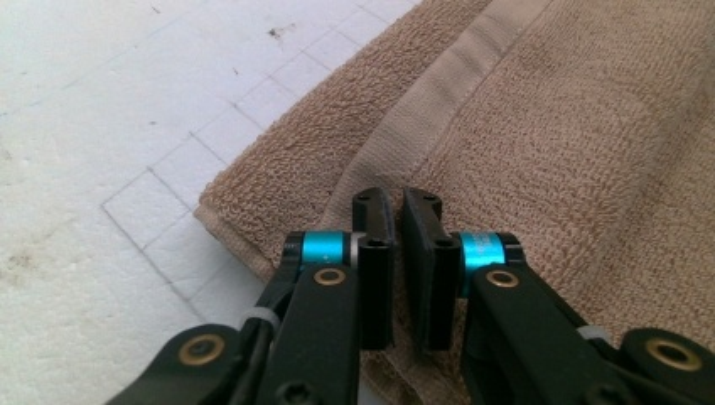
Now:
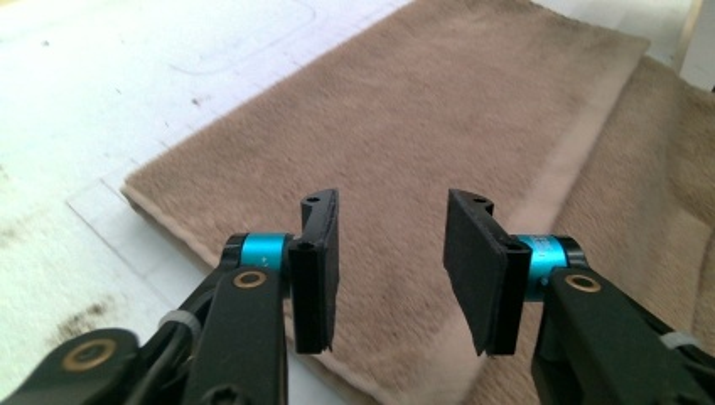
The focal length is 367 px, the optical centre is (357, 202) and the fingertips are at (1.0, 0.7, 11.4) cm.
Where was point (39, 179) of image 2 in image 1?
[57, 163]
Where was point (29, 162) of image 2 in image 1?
[39, 132]
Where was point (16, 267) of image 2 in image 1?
[37, 322]
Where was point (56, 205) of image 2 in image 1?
[88, 210]
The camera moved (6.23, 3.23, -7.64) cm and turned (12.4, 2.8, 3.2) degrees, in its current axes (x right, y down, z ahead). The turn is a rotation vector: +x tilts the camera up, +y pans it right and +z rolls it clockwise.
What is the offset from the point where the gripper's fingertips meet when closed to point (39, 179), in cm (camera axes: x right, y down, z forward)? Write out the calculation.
Same point in image 1: (57, 163)
Lens distortion: small
With the camera's turn undone = (57, 163) rotated by (-12.4, -2.8, -3.2) degrees = (24, 261)
Parallax in y = 261 − 179 = 82 px
Pixels from centre = 261 − 202 = 59 px
Depth = (focal length × move down − pixels from centre × move ahead) / parallax = (367 × 3.23 − 59 × (-7.64)) / 82 = (1185.41 − (-450.76)) / 82 = 1636.17 / 82 = 20.0 cm
Right of the camera ≈ -17.5 cm
Down from the camera ≈ -1.3 cm
From the fingertips = (right, down, depth) − fingertips = (-17.5, -1.3, 20.0) − (1.0, 0.7, 11.4) = (-18.5, -2.0, 8.6) cm
Would the fingertips close on that exact spot? no
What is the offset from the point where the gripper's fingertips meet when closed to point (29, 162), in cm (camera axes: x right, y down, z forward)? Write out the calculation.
Same point in image 1: (39, 132)
Lens distortion: small
With the camera's turn undone = (39, 132) rotated by (-12.4, -2.8, -3.2) degrees = (9, 230)
Parallax in y = 230 − 162 = 68 px
Pixels from centre = 230 − 202 = 28 px
Depth = (focal length × move down − pixels from centre × move ahead) / parallax = (367 × 3.23 − 28 × (-7.64)) / 68 = (1185.41 − (-213.92)) / 68 = 1399.33 / 68 = 20.6 cm
Right of the camera ≈ -18.6 cm
Down from the camera ≈ -2.3 cm
From the fingertips = (right, down, depth) − fingertips = (-18.6, -2.3, 20.6) − (1.0, 0.7, 11.4) = (-19.6, -3.0, 9.2) cm
Would the fingertips close on that exact spot? no
